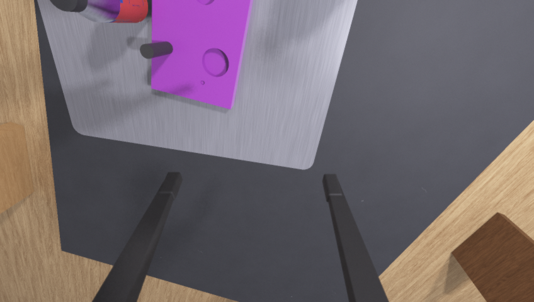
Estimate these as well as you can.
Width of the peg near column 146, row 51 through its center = 0.7 inches
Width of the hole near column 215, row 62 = 1.5 inches
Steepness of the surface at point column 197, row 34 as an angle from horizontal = 0 deg
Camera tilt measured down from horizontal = 62 deg
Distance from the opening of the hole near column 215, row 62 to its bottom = 0.5 inches
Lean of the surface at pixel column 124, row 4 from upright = 0 deg
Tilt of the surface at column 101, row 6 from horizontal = 67 deg
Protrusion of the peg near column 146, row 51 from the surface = 2.1 inches
